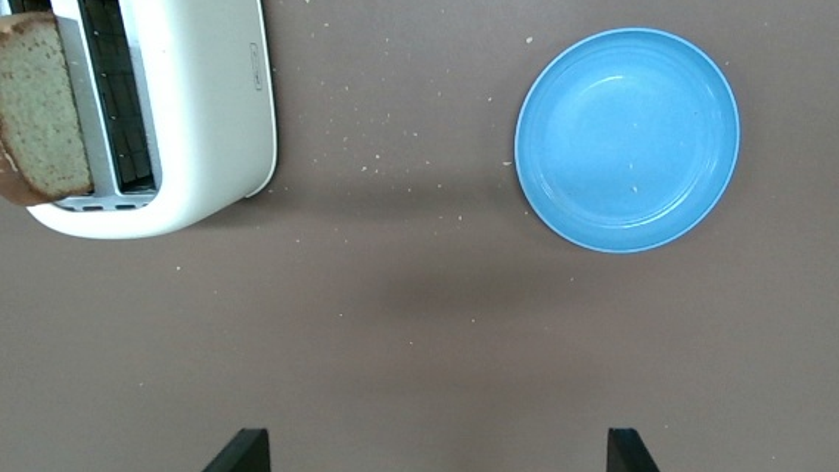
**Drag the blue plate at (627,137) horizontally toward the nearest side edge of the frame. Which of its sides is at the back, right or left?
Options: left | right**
left

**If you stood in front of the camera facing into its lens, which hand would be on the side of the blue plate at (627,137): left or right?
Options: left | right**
left

